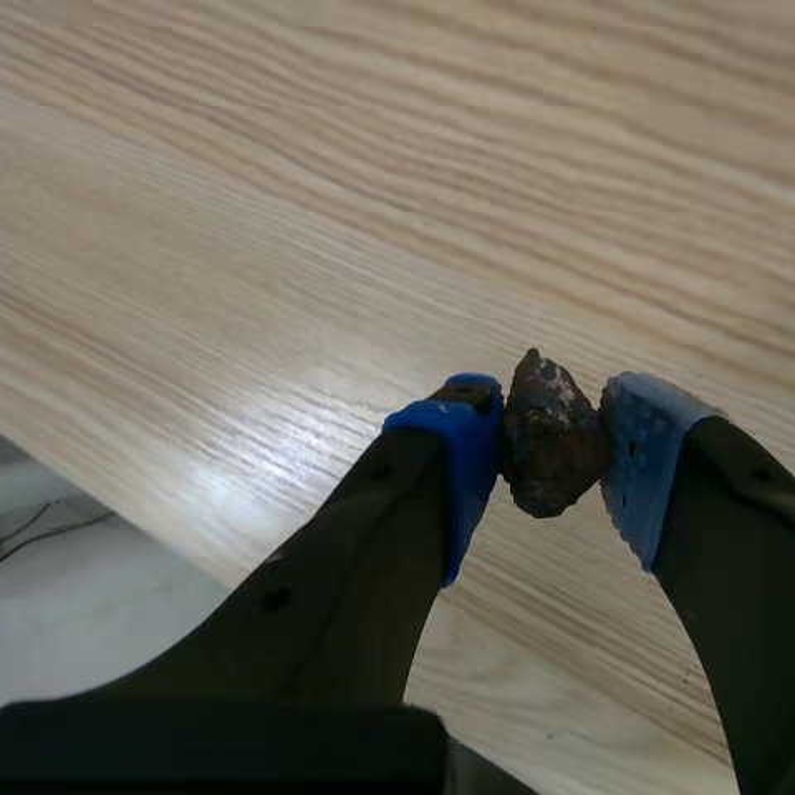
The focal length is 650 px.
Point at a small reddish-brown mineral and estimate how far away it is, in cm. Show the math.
Location: (558, 454)
Edges: (553, 362), (558, 513)
Size in pixels = √((558 - 553)² + (513 - 362)²) = 151 px
Actual size ≈ 3.1 cm
Distance = focal length · actual size / size in pixels = 650 · 3.1 / 151 = 13.3 cm
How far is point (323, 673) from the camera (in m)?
0.072
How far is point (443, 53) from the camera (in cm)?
15.5
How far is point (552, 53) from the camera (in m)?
0.144
